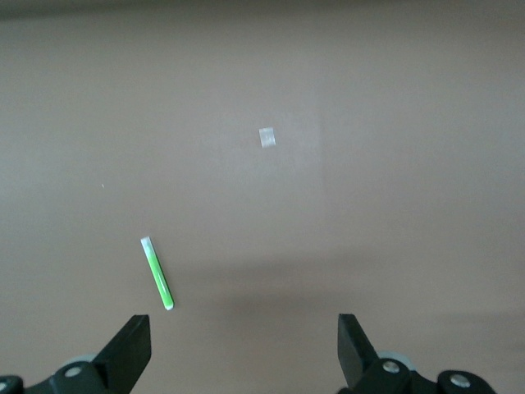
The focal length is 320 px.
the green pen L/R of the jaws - left
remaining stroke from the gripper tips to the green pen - 387 mm
